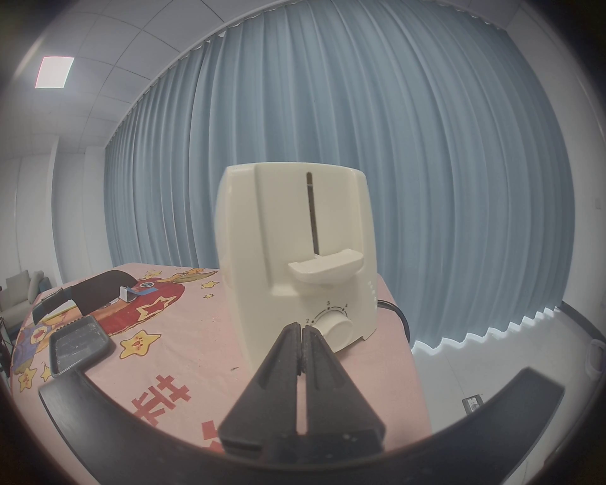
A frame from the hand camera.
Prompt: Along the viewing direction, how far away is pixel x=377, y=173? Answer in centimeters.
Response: approx. 70.3 cm

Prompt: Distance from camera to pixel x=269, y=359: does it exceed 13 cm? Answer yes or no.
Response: no

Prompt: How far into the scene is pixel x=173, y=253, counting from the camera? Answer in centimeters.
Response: approx. 120.4 cm

